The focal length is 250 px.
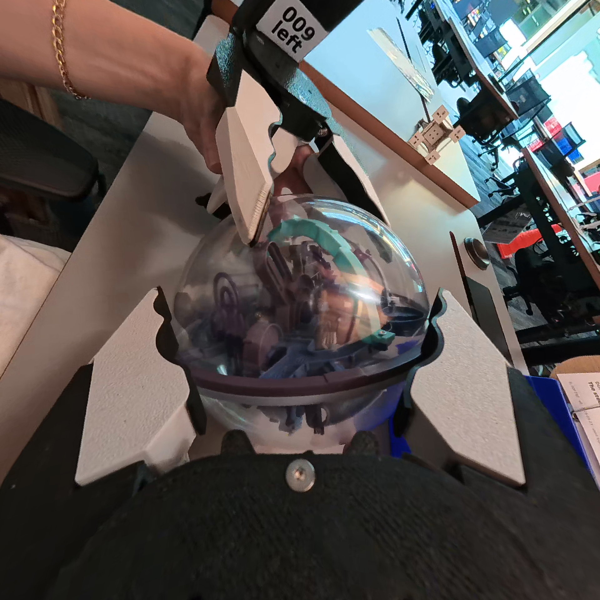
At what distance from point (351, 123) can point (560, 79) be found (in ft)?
22.696

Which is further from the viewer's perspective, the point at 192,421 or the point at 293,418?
the point at 293,418

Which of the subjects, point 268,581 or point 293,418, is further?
point 293,418

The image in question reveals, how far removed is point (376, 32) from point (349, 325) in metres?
1.164

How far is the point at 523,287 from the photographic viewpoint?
181.2cm

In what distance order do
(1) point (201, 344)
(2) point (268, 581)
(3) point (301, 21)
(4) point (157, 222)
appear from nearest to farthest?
(2) point (268, 581)
(1) point (201, 344)
(3) point (301, 21)
(4) point (157, 222)

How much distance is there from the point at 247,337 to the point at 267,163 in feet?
0.261

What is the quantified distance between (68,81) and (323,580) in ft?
1.043

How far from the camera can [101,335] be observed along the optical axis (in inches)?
7.01

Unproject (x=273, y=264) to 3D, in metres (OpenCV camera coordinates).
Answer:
(-0.012, -0.016, 0.115)

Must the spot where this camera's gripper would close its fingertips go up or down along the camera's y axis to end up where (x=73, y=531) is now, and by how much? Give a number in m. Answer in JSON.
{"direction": "down", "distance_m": 0.056}

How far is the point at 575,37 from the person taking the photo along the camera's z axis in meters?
4.250

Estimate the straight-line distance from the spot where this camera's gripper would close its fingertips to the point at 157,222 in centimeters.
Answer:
16.1

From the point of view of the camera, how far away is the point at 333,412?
113 mm

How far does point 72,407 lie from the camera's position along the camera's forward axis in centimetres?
6.6

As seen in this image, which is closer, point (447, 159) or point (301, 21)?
point (301, 21)

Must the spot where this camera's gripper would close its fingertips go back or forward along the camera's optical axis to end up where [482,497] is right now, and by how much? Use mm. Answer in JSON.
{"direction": "back", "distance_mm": 103}

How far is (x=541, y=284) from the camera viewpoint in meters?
1.696

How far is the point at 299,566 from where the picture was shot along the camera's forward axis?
3.9 cm

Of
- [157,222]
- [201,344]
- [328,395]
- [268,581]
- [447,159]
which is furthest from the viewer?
[447,159]

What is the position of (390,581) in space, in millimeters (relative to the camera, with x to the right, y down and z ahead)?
(14, 43, 38)

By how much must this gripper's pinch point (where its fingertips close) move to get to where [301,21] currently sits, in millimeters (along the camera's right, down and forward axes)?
(1, -161, 6)

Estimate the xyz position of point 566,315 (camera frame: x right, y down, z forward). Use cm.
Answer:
(157.1, 9.3, 148.2)

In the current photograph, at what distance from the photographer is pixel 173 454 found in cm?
6.5

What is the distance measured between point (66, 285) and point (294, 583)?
22.3cm

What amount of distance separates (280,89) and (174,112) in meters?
0.118

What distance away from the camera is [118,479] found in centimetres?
5.2
